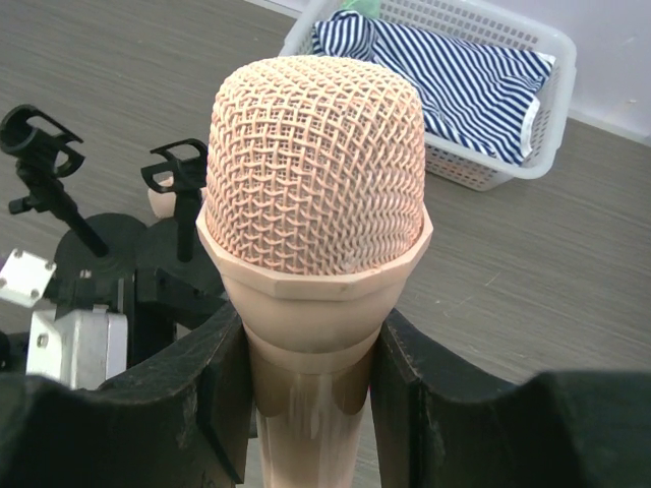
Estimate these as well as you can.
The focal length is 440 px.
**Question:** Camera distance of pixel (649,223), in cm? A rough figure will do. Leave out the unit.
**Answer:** 61

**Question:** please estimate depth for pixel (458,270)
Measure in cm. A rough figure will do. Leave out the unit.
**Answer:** 55

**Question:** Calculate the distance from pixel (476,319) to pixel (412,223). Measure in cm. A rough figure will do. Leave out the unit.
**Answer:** 48

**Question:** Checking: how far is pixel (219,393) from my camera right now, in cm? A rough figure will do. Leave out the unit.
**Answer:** 8

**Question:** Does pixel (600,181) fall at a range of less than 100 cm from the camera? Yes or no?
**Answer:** yes

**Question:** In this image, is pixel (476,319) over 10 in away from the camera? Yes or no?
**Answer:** yes

